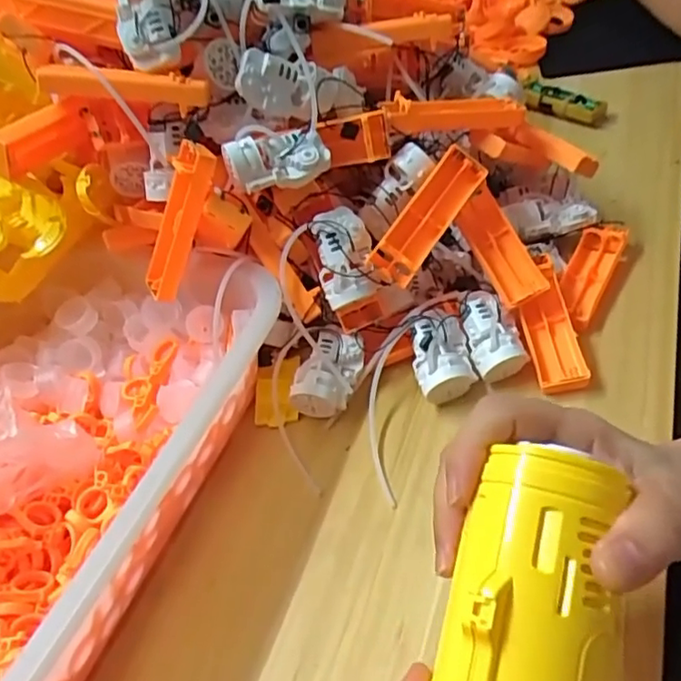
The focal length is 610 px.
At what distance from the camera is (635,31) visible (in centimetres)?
77.7

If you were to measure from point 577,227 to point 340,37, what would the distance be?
24.1cm

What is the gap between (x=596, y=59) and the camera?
743 millimetres

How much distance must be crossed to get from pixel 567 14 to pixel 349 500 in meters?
0.782

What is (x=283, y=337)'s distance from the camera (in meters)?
0.490

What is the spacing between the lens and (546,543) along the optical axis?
207 mm

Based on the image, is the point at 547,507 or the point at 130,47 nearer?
the point at 547,507

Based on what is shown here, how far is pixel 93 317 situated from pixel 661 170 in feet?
1.724

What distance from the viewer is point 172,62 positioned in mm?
417

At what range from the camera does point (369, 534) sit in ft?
1.242

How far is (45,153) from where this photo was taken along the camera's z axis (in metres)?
0.458

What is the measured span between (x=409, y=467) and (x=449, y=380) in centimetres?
6.4

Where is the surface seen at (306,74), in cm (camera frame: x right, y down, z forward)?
(-2.4, -19.1, 43.9)

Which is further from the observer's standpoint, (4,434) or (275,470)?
(275,470)

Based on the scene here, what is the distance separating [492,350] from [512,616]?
0.239 meters

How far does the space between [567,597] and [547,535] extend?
0.065 feet

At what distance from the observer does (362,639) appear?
0.334m

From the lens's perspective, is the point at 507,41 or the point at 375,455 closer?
the point at 375,455

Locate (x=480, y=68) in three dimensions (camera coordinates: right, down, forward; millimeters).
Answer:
(126, -244, 549)

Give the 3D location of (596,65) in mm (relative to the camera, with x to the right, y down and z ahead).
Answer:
(309, -332, 738)

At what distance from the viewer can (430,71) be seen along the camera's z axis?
534 mm

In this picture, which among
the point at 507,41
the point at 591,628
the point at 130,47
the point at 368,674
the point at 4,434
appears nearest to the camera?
the point at 591,628

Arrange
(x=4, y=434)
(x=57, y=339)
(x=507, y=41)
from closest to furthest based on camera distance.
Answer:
(x=4, y=434), (x=57, y=339), (x=507, y=41)
